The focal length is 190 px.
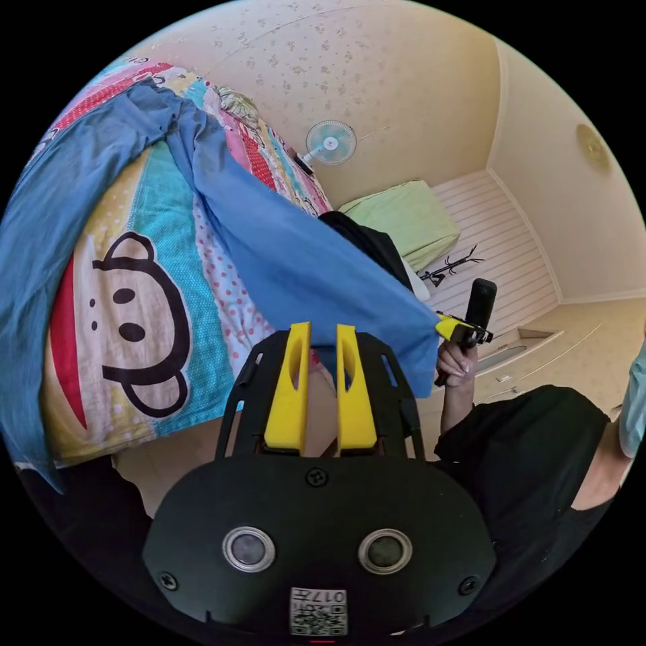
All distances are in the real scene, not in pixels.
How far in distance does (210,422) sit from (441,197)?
346.1 cm

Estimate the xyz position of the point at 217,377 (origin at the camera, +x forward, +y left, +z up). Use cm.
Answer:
(21.9, 14.1, -6.1)

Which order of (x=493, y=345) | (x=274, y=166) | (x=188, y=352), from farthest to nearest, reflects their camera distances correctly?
(x=493, y=345) > (x=274, y=166) > (x=188, y=352)

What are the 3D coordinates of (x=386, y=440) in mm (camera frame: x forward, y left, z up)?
(62, -23, -41)

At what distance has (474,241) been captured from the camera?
2.013 metres

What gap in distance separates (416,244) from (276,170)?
190.7cm

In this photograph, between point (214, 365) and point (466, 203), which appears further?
point (466, 203)

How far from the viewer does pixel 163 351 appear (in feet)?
0.526

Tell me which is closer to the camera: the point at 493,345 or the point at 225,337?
the point at 225,337

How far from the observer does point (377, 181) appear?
1972mm

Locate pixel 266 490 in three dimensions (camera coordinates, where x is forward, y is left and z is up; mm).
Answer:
(42, 17, -47)

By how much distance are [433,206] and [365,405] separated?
9.433 feet

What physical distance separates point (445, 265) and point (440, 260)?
0.098m

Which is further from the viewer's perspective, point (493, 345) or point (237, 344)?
point (493, 345)

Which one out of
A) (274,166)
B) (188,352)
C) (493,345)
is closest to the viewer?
(188,352)

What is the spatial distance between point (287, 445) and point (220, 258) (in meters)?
0.306

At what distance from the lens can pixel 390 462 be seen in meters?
0.049

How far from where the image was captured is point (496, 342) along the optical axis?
1.899 meters

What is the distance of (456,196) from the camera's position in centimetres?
204.8

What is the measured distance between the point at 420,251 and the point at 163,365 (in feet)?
8.266

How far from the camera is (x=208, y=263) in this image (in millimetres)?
246

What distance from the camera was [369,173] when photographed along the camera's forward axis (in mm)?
1821

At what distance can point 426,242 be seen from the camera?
199.2 centimetres
